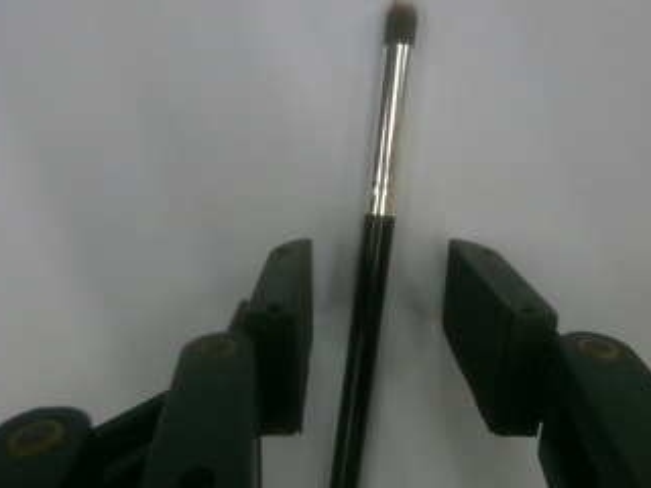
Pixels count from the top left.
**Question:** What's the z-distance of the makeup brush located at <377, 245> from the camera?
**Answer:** Approx. 11.3 cm

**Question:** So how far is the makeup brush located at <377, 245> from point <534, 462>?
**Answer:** Approx. 7.5 cm

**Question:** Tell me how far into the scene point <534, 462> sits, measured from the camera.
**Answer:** Approx. 11.9 cm

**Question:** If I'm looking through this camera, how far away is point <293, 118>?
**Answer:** Approx. 11.6 cm

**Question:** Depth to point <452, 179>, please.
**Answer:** Approx. 11.5 cm

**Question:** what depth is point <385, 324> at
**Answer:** Approx. 11.9 cm

